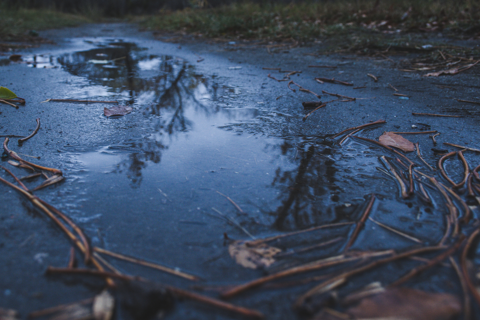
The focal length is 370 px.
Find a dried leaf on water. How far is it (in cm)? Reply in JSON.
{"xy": [253, 254], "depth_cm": 37.7}
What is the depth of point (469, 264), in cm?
35.2
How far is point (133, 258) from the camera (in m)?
0.368
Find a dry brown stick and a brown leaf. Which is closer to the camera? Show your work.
Dry brown stick: pixel (167, 287), depth ≈ 32.9 cm
Brown leaf: pixel (450, 70), depth ≈ 101.3 cm
Comparison: 32.9 < 101.3
Closer to the camera: dry brown stick
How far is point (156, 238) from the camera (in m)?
0.397
